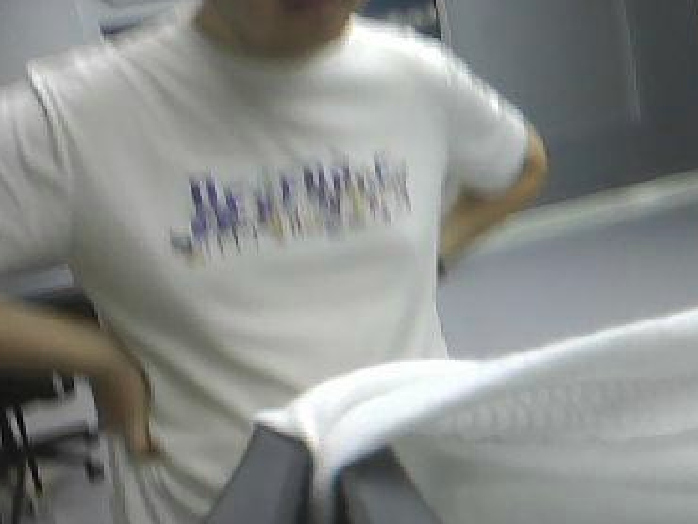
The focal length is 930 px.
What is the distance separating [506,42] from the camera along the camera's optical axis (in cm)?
514.6

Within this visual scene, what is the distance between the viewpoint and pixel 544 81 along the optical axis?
5.221 m

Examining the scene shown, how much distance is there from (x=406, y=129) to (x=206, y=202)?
19.0 centimetres

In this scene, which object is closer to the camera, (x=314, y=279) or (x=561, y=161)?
(x=314, y=279)

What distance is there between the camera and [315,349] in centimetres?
76.7

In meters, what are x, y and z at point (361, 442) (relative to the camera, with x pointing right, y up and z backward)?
(0.001, -0.021, -0.107)

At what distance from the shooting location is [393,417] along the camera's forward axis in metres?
0.112

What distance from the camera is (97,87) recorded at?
720mm

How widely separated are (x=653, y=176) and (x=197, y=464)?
5047 mm

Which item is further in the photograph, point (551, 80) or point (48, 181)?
point (551, 80)

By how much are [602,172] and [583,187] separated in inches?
5.56

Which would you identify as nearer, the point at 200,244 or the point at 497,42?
the point at 200,244

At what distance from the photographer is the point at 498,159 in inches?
35.55

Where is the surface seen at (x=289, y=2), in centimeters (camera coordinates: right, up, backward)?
(-4.4, 19.2, -68.5)

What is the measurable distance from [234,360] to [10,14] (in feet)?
14.887

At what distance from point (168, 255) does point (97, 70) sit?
0.516ft

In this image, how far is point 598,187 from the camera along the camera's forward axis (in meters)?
5.350

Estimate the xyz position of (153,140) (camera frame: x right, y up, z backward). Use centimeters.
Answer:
(-15.2, 9.5, -72.1)

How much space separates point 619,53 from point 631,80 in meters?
0.164

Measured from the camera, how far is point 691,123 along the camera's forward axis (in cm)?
542.9

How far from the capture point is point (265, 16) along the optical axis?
0.697 m
